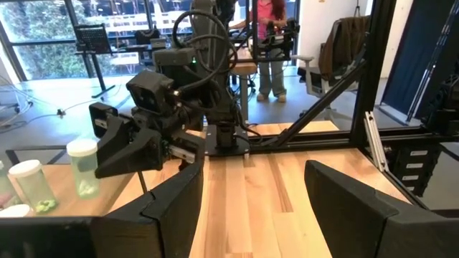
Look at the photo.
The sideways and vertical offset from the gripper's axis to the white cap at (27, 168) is 9.4 inches left and 2.8 inches down.
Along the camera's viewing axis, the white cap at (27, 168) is 10.1 inches out.
